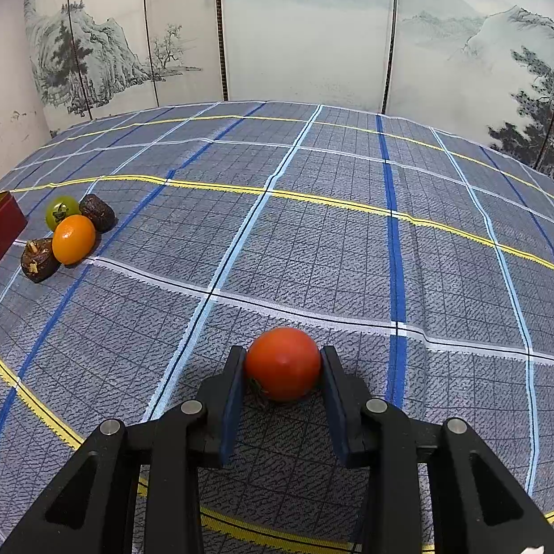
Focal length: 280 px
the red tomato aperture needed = 1.1 inches
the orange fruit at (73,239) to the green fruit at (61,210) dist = 2.2 inches
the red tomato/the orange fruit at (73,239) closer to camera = the red tomato
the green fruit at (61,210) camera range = 7.0 inches
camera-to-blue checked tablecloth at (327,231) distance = 7.4 inches
